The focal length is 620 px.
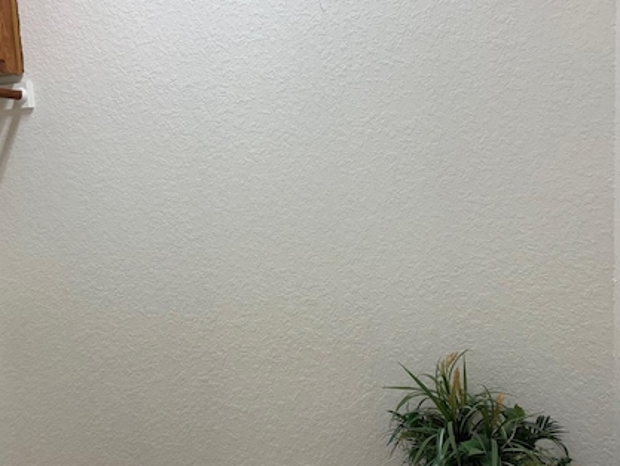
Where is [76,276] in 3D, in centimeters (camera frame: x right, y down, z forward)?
(-80, 15, 208)

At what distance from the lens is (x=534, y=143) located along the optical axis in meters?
1.76

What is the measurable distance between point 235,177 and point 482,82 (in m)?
0.76

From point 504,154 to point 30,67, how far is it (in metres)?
1.54

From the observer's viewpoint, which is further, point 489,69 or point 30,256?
point 30,256

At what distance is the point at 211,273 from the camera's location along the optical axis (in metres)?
1.98

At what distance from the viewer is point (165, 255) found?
200cm

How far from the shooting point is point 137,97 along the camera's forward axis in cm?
197

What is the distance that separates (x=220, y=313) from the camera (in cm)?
199

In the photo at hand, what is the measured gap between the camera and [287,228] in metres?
1.92

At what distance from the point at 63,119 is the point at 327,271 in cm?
102

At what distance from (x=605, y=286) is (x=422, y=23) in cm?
88

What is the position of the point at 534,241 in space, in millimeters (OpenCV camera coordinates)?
(616, 26, 1784)

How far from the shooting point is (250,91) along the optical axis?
1.90 m

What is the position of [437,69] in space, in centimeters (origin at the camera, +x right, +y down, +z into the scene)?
(35, -46, 180)

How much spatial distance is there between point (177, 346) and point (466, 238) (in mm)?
974

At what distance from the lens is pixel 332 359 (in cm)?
193

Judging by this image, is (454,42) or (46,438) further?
(46,438)

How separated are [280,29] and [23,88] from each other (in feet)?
2.97

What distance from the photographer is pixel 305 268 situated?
1.92m
